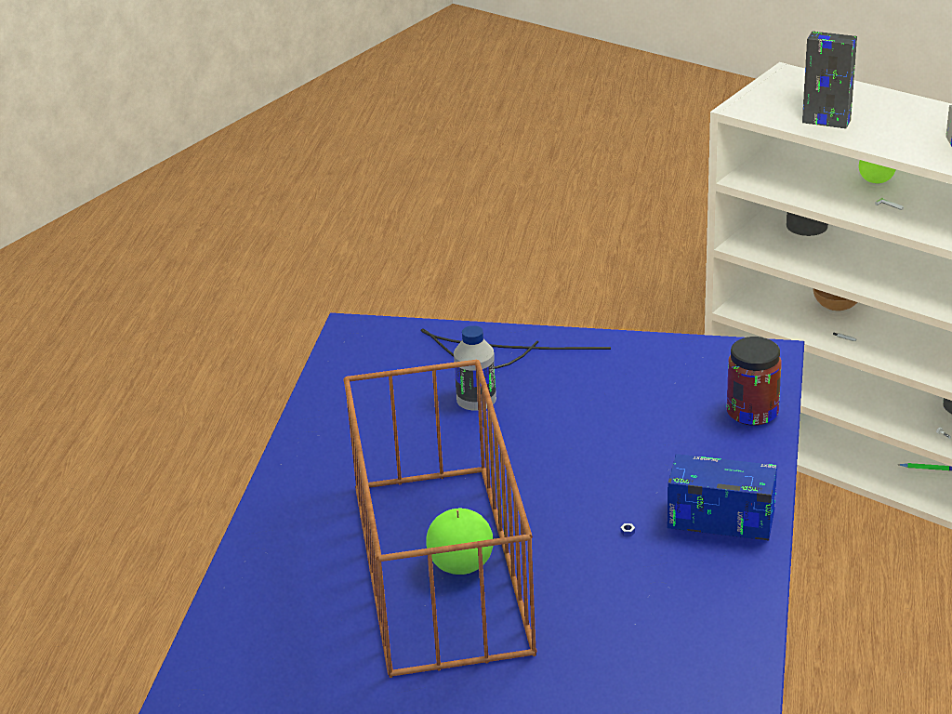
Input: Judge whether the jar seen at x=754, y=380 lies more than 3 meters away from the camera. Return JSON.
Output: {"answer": false}
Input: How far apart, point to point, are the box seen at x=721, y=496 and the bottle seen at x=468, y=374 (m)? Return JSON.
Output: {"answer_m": 0.4}
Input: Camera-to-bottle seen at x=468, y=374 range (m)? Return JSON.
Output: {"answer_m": 2.5}
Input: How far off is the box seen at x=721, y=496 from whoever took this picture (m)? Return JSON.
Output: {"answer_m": 2.2}
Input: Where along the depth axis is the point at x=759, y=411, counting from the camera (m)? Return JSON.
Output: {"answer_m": 2.4}
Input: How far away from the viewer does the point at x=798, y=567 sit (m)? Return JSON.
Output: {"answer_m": 3.6}
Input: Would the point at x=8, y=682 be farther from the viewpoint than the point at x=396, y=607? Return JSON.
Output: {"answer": true}
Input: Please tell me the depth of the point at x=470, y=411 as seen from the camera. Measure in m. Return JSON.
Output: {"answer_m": 2.5}
